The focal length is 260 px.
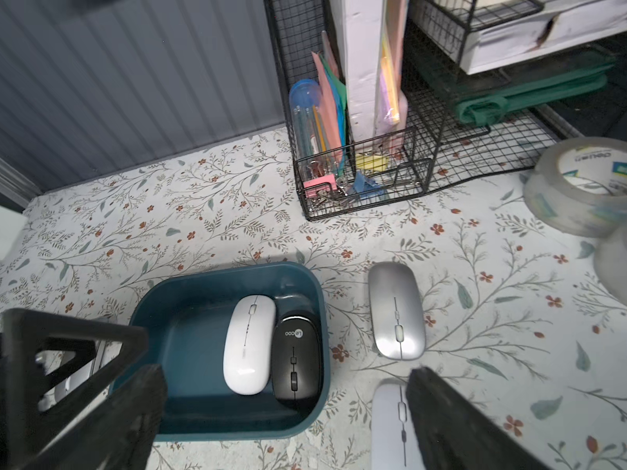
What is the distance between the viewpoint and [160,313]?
341 mm

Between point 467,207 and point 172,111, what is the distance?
59.3 cm

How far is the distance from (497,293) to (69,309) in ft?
2.095

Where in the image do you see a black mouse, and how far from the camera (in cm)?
(295, 358), 29.3 cm

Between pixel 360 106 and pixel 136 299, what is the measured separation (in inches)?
17.60

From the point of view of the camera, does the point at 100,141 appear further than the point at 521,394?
Yes

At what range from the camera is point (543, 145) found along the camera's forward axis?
426 mm

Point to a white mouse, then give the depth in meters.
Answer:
(249, 343), 0.306 meters

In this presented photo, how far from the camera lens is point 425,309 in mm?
332

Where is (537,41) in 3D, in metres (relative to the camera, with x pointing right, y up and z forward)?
(0.243, 0.197, 0.309)

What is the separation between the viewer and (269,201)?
0.470 meters

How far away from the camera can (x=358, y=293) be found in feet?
1.172

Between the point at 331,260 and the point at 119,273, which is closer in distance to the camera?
the point at 331,260

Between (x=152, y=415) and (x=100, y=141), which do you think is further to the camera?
(x=100, y=141)

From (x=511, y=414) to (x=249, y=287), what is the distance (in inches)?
11.80

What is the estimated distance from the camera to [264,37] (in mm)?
474

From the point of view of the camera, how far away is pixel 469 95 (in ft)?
1.120

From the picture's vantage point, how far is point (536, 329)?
304mm

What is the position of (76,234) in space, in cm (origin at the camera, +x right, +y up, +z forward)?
(-50.6, 0.0, 51.4)
